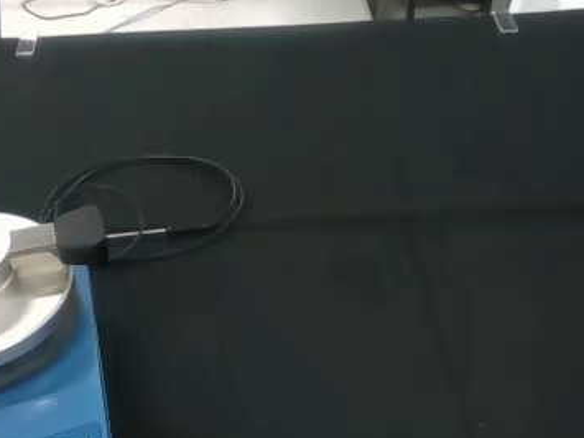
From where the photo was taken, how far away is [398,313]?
2.358ft

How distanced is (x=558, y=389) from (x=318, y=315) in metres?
0.169

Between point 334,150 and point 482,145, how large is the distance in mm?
128

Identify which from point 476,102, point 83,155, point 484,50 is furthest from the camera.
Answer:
point 484,50

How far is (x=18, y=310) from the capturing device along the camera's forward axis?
1.939 ft

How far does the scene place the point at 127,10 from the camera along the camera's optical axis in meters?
2.616

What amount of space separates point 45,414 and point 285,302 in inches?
8.47

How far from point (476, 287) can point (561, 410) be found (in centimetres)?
12.4

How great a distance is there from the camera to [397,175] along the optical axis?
2.798 ft

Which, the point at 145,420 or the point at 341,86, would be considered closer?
the point at 145,420

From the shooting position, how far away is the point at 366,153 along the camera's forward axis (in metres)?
0.877

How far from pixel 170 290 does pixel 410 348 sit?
181mm

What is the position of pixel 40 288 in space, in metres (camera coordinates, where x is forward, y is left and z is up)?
(0.604, 0.153, -0.043)

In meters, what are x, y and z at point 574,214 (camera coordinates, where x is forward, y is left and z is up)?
(0.809, -0.223, 0.003)

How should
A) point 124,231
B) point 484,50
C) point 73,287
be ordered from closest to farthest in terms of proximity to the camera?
point 73,287 < point 124,231 < point 484,50

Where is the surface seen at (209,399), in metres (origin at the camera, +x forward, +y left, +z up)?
(0.652, 0.054, -0.118)

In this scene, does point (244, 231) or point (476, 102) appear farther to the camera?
point (476, 102)

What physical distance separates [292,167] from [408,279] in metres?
0.168

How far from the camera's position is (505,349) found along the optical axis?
0.690 meters

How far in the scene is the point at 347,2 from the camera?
2.668 m

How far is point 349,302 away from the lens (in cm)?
72.8

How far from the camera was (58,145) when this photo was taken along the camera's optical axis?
0.885m

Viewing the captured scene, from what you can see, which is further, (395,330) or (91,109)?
(91,109)
